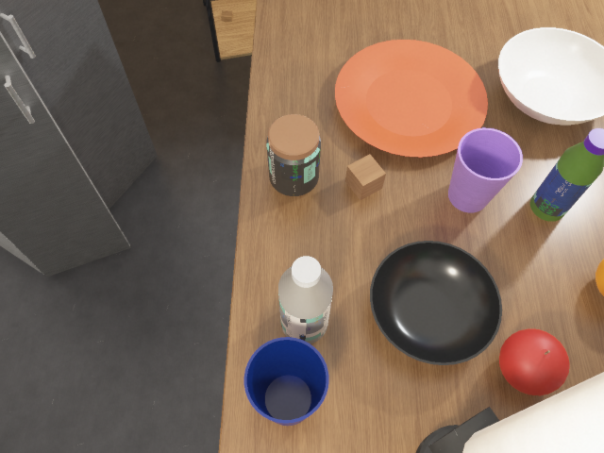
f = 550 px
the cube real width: 0.049m.
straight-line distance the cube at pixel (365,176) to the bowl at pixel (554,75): 0.396m.
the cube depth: 0.768m.
